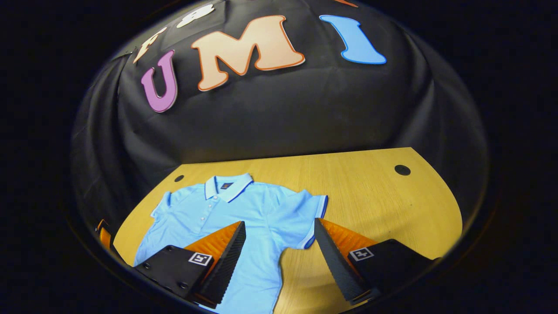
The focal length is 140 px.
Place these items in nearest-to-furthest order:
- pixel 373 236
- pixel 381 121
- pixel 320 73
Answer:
pixel 373 236, pixel 320 73, pixel 381 121

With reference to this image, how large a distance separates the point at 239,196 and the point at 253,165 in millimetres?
173

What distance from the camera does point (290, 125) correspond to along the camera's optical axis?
45.0 cm

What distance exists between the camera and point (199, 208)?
338 mm

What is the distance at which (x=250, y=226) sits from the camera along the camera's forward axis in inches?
10.38

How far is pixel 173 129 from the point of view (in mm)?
476

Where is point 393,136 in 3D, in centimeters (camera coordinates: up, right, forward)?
(11.3, 46.4, 40.9)

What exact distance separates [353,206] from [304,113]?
0.339 meters

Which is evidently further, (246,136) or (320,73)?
(246,136)

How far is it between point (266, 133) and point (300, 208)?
1.007ft

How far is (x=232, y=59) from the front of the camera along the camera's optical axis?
321mm

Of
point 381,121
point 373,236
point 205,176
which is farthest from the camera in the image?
point 205,176

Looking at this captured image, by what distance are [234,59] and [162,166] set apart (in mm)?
739

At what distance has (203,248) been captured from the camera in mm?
75

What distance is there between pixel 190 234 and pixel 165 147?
1.792 ft

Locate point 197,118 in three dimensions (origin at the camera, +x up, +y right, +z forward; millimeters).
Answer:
(187, -319, 453)

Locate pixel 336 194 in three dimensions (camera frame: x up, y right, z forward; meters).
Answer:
(-0.092, 0.138, 0.305)

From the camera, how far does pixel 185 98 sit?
39.9cm

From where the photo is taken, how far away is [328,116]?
41.2cm

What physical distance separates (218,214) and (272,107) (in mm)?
390

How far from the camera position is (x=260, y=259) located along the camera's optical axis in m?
0.188

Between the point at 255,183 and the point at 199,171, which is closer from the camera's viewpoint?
the point at 255,183

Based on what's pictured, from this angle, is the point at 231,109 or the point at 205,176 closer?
the point at 231,109
